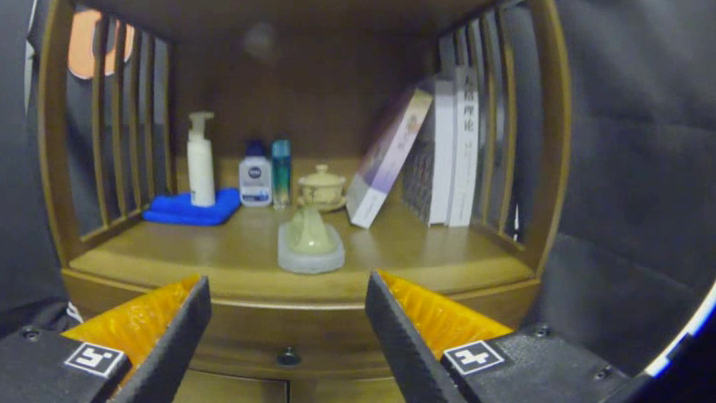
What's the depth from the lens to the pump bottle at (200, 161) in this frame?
approx. 49.8 cm
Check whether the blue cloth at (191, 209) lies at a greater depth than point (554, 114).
yes
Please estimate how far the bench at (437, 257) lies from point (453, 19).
approx. 41.8 cm
